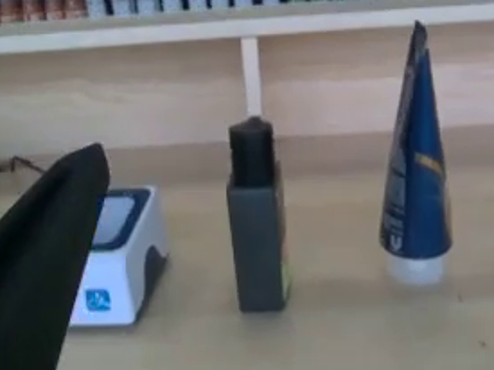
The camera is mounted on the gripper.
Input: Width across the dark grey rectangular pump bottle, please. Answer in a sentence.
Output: It's about 3.7 cm across.
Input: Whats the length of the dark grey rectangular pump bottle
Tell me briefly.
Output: Roughly 14.1 cm.
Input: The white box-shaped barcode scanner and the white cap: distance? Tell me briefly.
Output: Approximately 21.2 cm.
